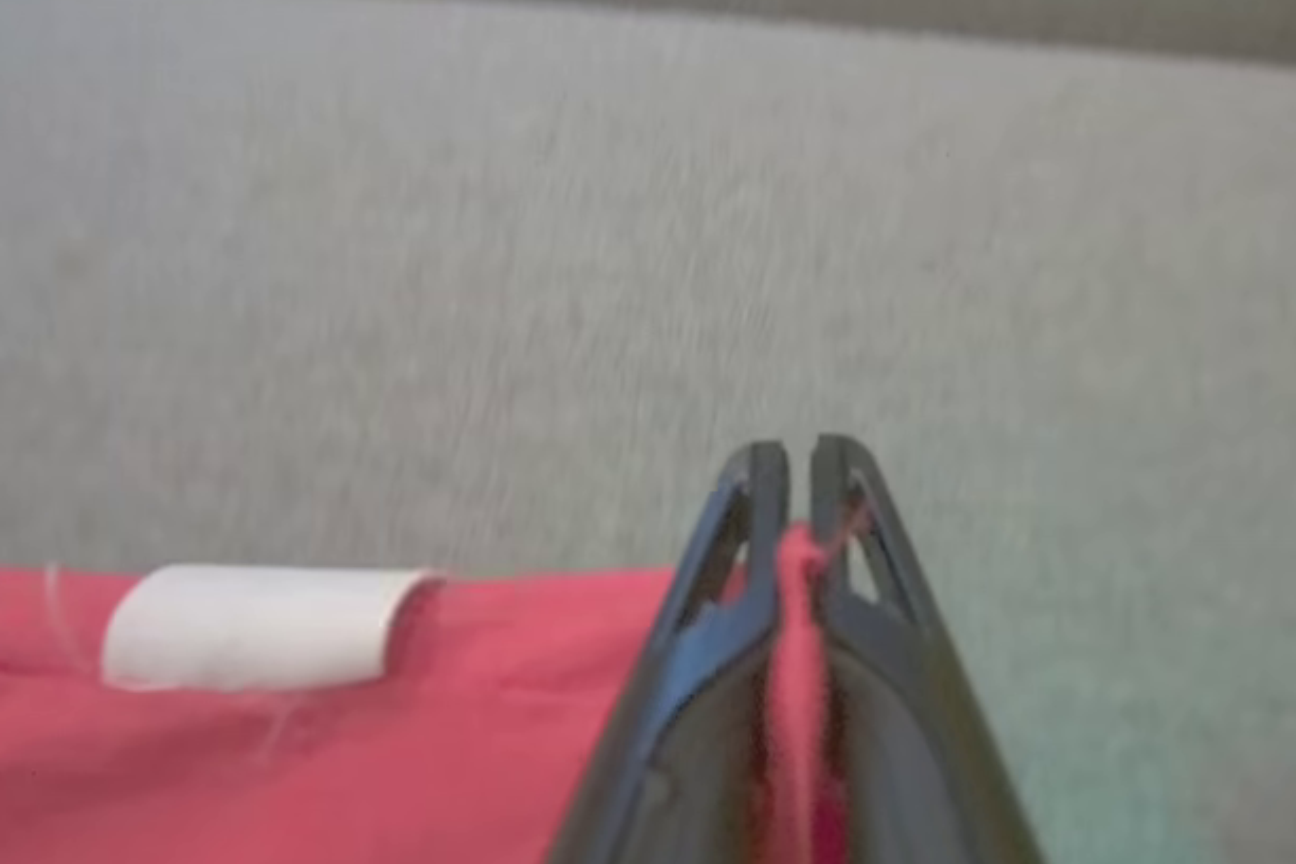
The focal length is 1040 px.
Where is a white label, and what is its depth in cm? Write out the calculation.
Pixel: (261, 623)
Edge pixels: (107, 625), (391, 632)
Apparent size = sqrt((391 - 107)**2 + (632 - 625)**2) = 284 px
Actual size ~ 3.8 cm
Depth = focal length * actual size / apparent size = 1040 * 3.8 / 284 = 13.9 cm
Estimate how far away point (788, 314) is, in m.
0.183
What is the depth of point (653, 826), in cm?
6.4
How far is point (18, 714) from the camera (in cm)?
12.8
